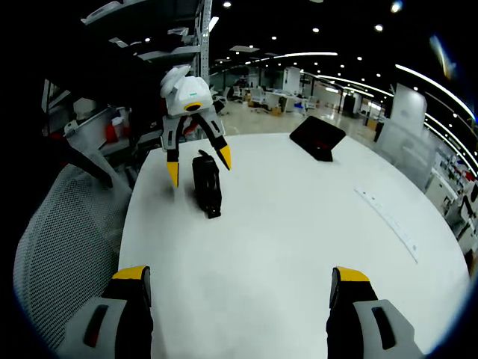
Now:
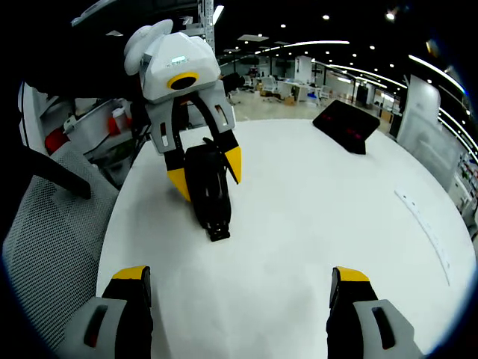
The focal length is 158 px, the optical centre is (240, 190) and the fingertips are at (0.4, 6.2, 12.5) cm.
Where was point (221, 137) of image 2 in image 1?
[216, 141]
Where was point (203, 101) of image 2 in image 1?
[203, 118]
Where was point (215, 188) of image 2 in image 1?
[212, 181]
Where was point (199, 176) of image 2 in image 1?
[202, 174]
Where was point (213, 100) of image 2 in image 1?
[209, 118]
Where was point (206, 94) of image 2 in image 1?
[204, 114]
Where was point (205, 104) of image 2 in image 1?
[204, 120]
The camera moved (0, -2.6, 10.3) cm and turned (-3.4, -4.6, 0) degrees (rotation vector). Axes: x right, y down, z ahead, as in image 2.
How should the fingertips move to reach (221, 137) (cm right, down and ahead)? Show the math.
In image 1: (216, 141)
Lens distortion: small
With the camera's turn undone = (216, 141) rotated by (3.4, 4.6, 0) degrees = (228, 131)
Parallax in x = 228 - 221 = 7 px, too small to triangulate
Estimated depth ≈ 17.5 cm
Right of the camera ≈ -2.2 cm
Down from the camera ≈ -6.1 cm
Offset = (right, down, depth) - fingertips = (-2.2, -6.1, 17.5) - (0.4, 6.2, 12.5) = (-2.6, -12.3, 5.0) cm
Between the fingers? no
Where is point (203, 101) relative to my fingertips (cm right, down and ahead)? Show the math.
In image 1: (203, 118)
Lens distortion: too large to triangulate
Estimated depth ≈ 15.1 cm
Right of the camera ≈ -4.0 cm
Down from the camera ≈ -9.8 cm
Offset = (right, down, depth) - fingertips = (-4.0, -9.8, 15.1) - (0.4, 6.2, 12.5) = (-4.4, -16.0, 2.6) cm
Between the fingers? no
